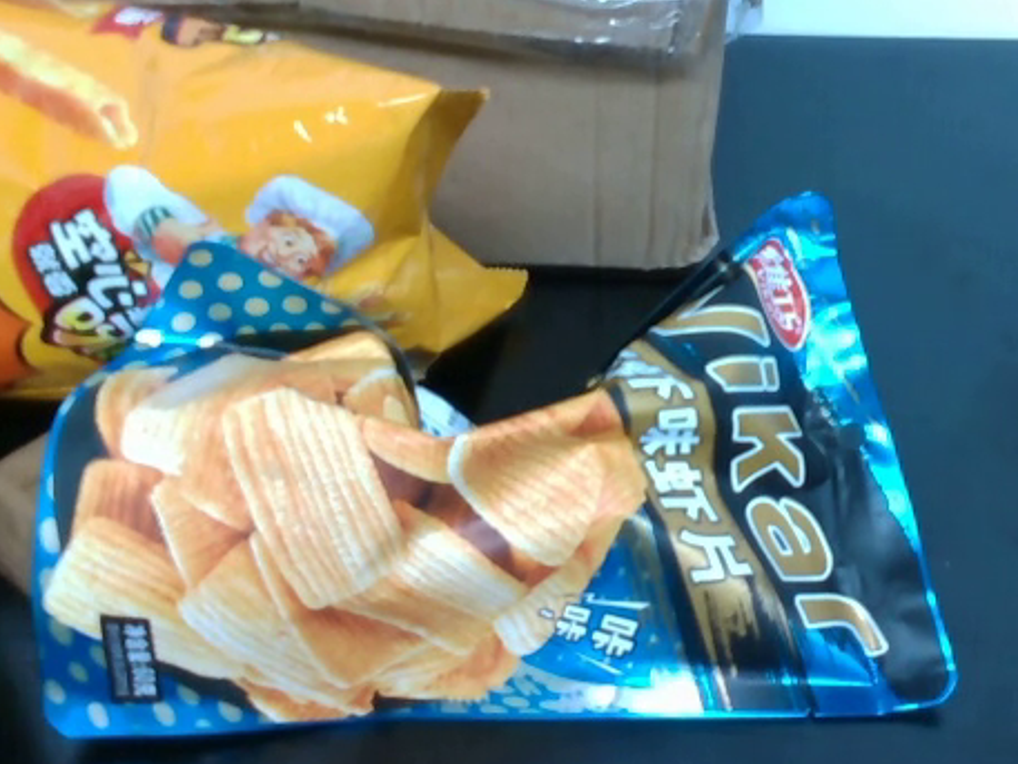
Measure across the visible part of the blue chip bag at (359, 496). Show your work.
True span: about 20.0 cm
Edges: (42, 524), (894, 451)
Apparent span = sqrt((894 - 42)^2 + (524 - 451)^2) = 855 px
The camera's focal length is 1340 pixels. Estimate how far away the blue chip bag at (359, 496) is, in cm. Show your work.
Depth = focal length * true span / apparent span = 1340 * 20.0 / 855 = 31.3 cm
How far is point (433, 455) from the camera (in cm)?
28.9
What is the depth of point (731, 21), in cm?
42.6
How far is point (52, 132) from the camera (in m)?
0.327
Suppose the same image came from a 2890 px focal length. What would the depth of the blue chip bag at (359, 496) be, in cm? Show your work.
Depth = focal length * true span / apparent span = 2890 * 20.0 / 855 = 67.6 cm
